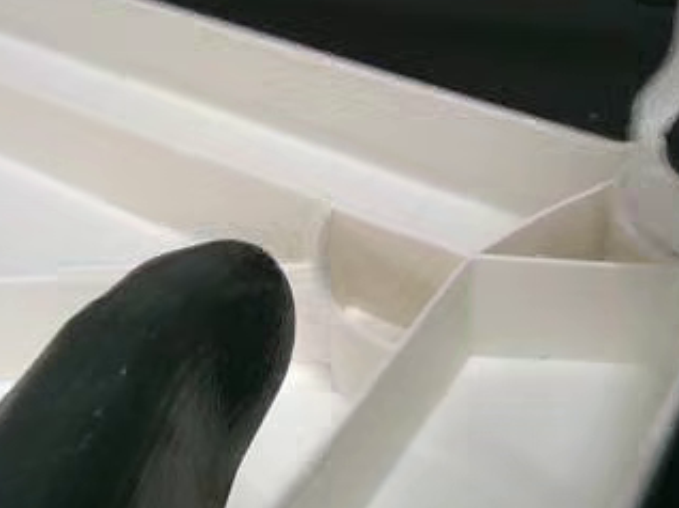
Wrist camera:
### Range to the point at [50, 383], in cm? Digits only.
7.0

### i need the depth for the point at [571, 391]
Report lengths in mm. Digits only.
200

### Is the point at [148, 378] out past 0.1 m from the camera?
no

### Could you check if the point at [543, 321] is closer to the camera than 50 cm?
yes

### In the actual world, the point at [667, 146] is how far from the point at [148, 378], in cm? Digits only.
14.3

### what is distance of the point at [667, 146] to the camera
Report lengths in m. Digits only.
0.180

